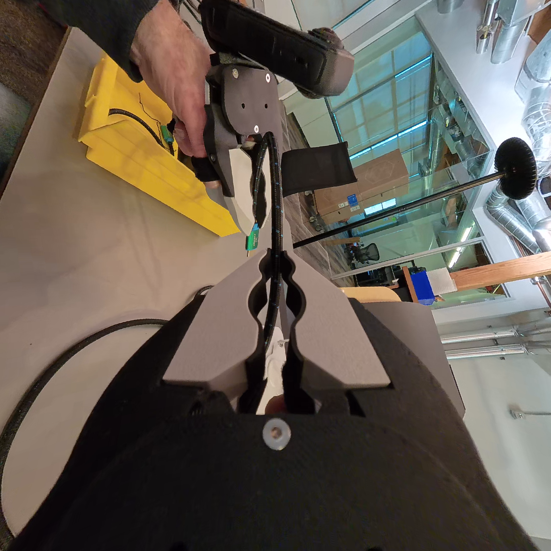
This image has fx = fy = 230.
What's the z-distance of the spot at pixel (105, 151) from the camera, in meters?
0.296
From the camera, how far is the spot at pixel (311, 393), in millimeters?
73
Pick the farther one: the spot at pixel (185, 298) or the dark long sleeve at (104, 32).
spot at pixel (185, 298)
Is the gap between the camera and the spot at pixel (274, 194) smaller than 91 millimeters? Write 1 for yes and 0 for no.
0
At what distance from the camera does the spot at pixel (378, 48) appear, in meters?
4.070
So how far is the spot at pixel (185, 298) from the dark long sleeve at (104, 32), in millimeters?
315
